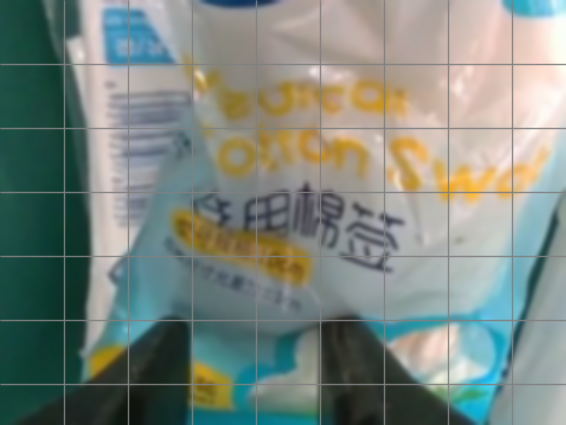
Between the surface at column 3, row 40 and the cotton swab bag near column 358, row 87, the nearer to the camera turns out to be the cotton swab bag near column 358, row 87.
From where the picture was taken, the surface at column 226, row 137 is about 0.129m away.
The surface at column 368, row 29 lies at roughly 0.115m from the camera.
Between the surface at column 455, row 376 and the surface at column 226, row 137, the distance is 0.071m.
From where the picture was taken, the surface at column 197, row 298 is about 0.143m away.
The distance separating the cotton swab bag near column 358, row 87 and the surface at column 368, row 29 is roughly 0.009m.
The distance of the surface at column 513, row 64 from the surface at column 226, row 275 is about 0.058m.
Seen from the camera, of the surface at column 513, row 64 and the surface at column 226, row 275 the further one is the surface at column 226, row 275.
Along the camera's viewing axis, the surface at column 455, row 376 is 0.162m out.
